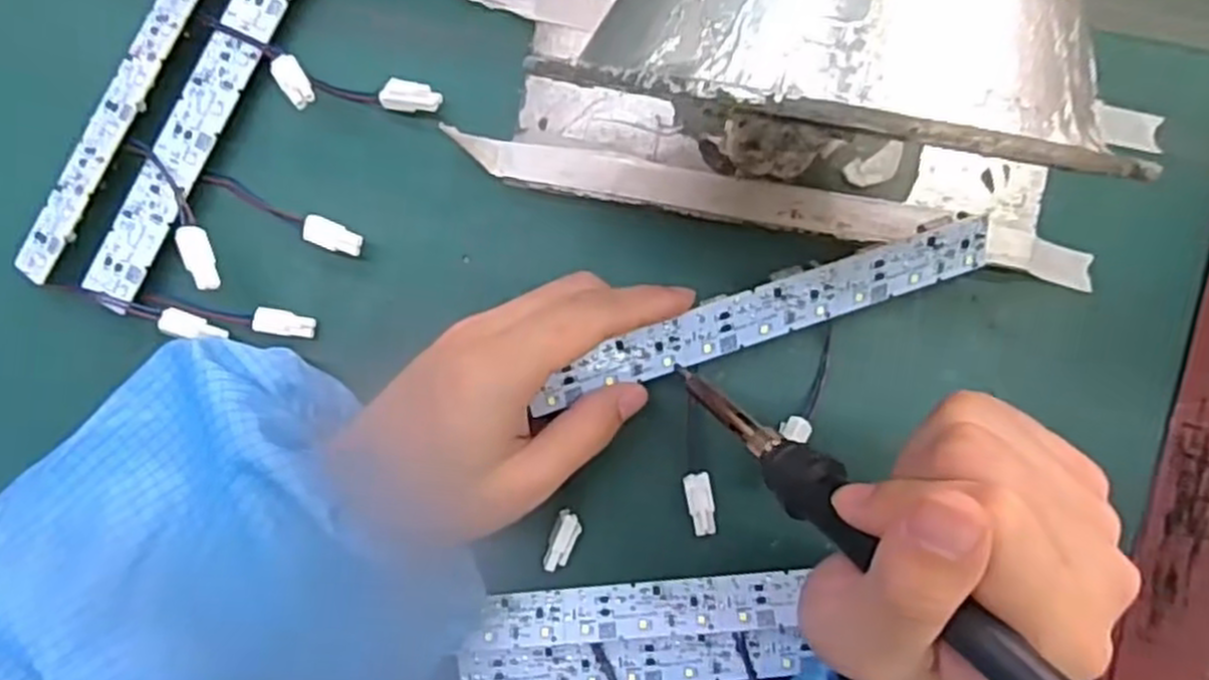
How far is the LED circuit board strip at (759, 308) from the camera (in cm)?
31.2
